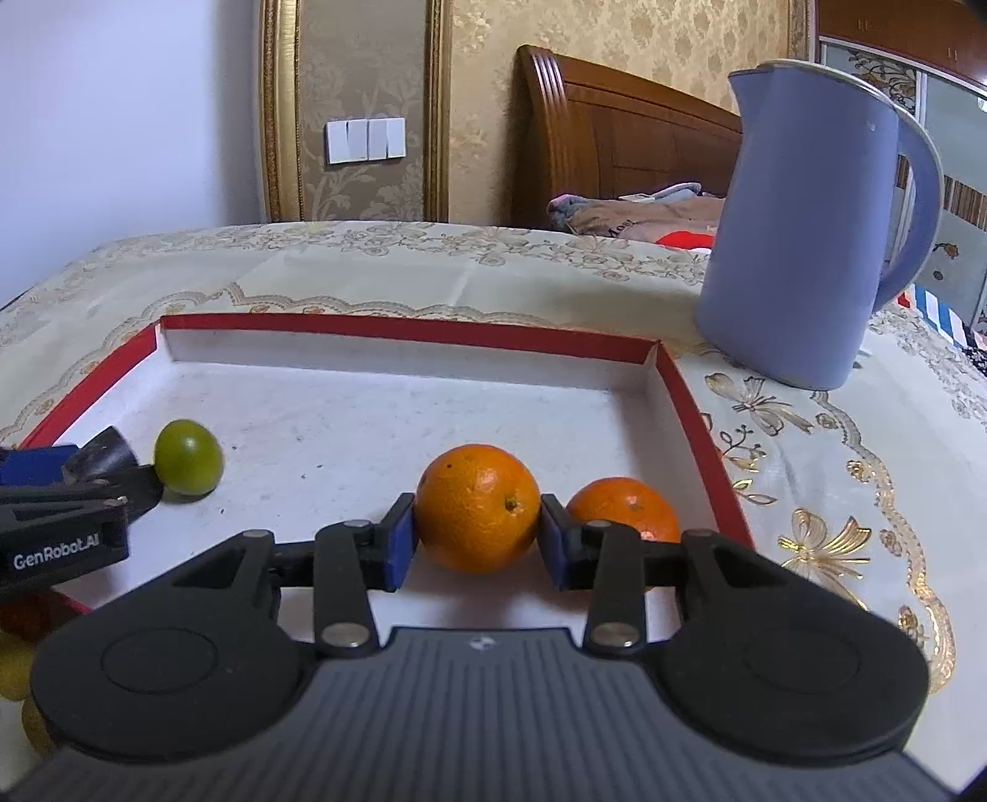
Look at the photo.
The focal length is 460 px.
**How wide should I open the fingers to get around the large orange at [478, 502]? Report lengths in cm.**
3.4 cm

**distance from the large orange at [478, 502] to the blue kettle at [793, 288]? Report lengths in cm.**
27.4 cm

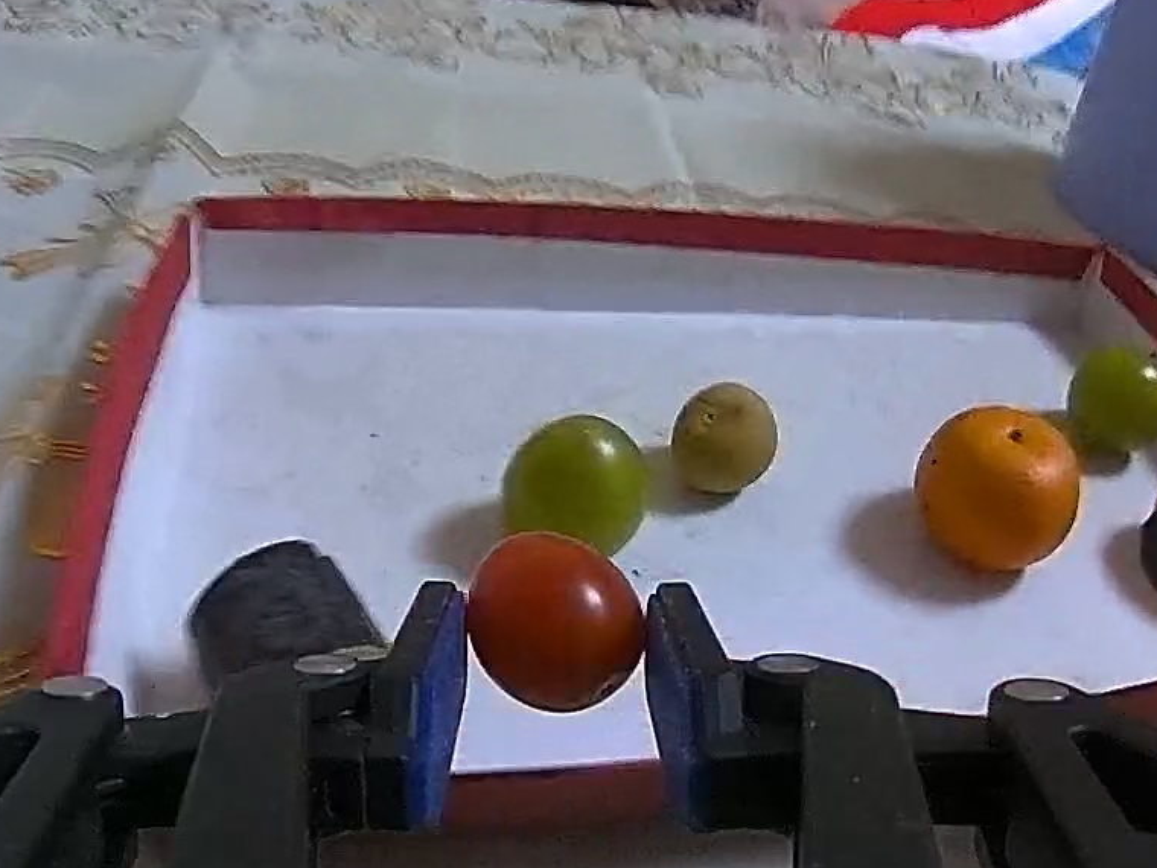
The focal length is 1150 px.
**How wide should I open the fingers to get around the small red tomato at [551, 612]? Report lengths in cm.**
2.4 cm

